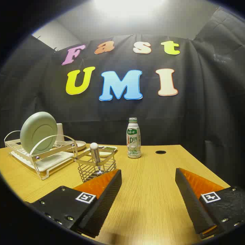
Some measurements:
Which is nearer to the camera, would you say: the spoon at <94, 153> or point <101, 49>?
The spoon at <94, 153>, by the look of it.
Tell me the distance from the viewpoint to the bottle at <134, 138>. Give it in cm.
Looks like 46.5 cm.
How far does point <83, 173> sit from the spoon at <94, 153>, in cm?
Around 17.0 cm, point to point.
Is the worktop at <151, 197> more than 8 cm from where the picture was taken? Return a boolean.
True
